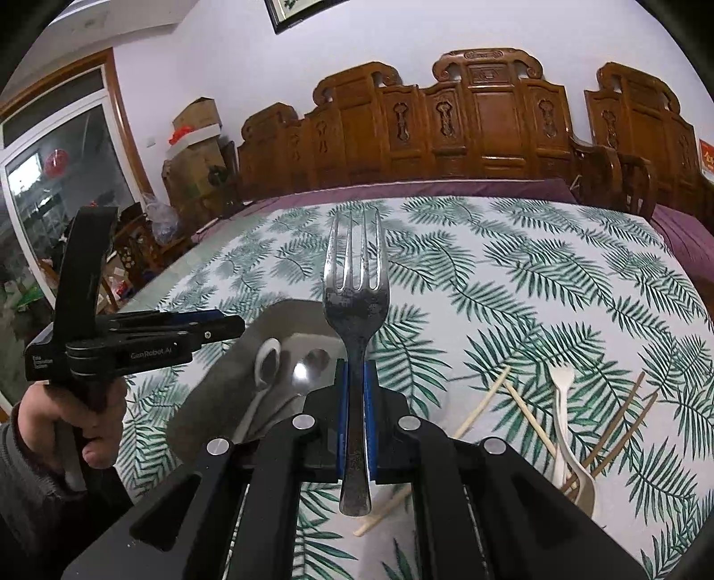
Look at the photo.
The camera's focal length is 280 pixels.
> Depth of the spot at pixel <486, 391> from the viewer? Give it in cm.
That's 21.5 centimeters.
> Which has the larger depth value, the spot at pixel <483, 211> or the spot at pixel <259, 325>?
I'd go with the spot at pixel <483, 211>.
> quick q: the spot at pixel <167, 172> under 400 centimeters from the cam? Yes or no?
yes
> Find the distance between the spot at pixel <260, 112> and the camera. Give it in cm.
About 149.2 centimeters from the camera.
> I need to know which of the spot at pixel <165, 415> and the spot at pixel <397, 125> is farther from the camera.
the spot at pixel <397, 125>
